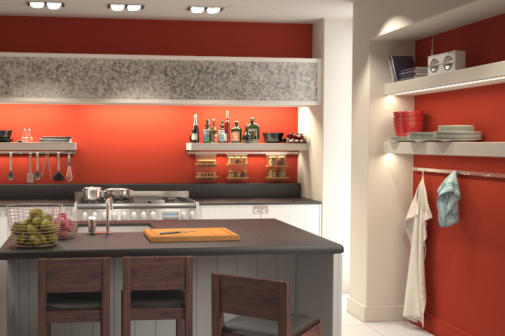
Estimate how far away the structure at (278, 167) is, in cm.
773.7
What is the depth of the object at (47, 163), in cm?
743.8
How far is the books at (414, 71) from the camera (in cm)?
553.9
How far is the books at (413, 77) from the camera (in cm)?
554.1
